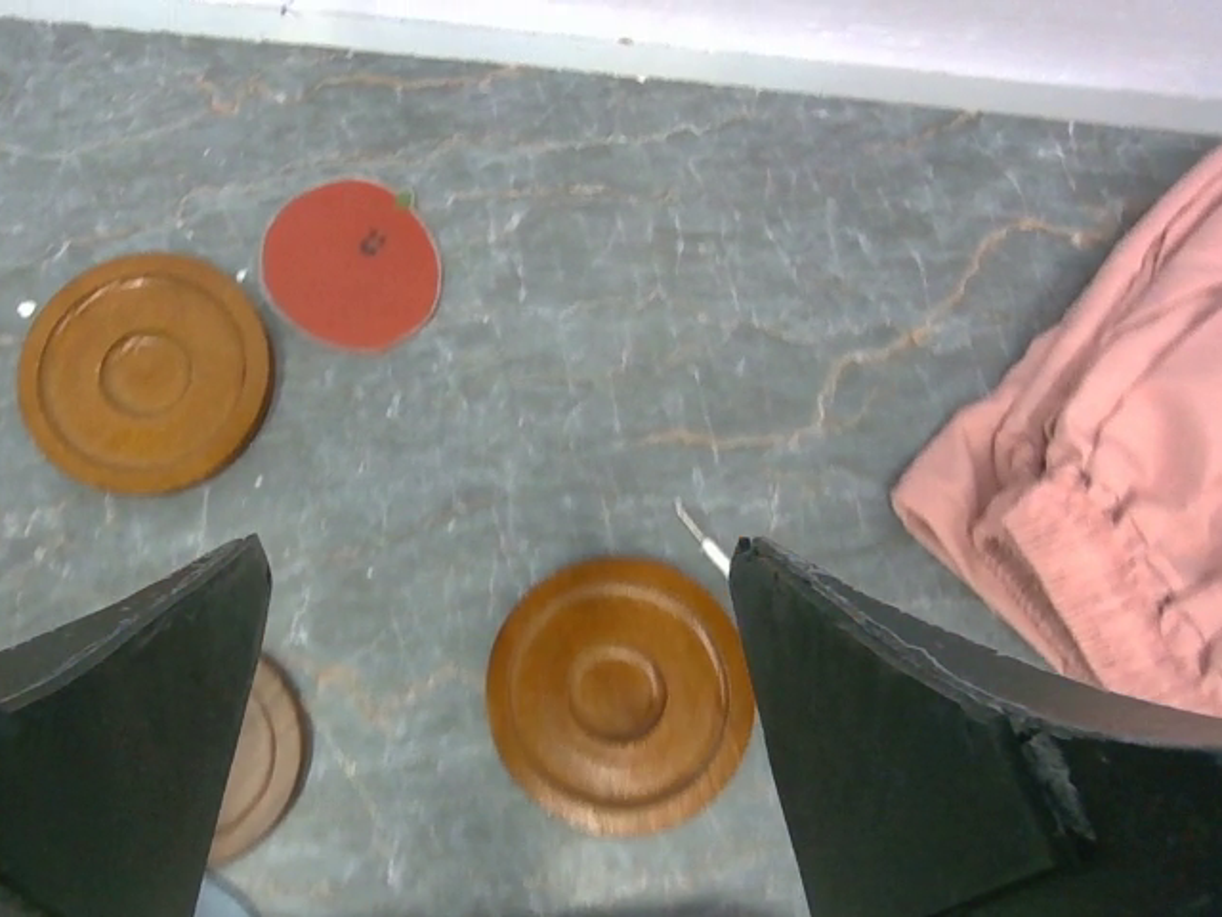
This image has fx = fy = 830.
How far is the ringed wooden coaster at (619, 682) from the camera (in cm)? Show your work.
Real size ~ 10.8 cm
Opposite edges: (584, 561), (651, 830)
Apparent size = sqrt((651 - 584)**2 + (830 - 561)**2) = 277 px
Distance = focal length * real size / apparent size = 830 * 10.8 / 277 = 32.4 cm
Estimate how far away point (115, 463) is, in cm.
35.0
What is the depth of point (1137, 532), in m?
0.312
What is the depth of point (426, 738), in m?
0.338
